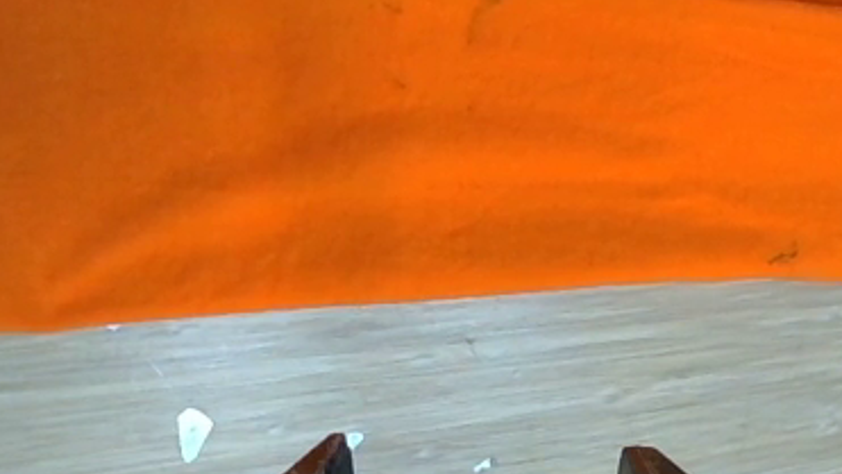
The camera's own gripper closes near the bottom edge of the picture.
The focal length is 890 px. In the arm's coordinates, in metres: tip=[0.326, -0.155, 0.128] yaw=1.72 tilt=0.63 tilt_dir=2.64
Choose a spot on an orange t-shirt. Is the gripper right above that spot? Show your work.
Orange t-shirt: pixel (169, 55)
Spot straight below the gripper: (329, 267)
Offset right in the picture: about -0.035 m
Offset up in the picture: about 0.057 m
Picture right, in the arm's axes = (cos(yaw), sin(yaw)) = (cos(1.72), sin(1.72)) = (-0.149, 0.989)
Picture up, in the arm's axes = (-sin(yaw), cos(yaw)) = (-0.989, -0.149)
Move = offset right * picture right + offset up * picture up = -0.035 * (-0.149, 0.989) + 0.057 * (-0.989, -0.149) = (-0.051, -0.043) m
Goal = tip + move = (0.326, -0.155) + (-0.051, -0.043) = (0.275, -0.198) m
Distance to move = sqrt((-0.051)^2 + (-0.043)^2) = 0.067 m
Lined up (within 0.02 m)? 0.067 >= 0.02, so no
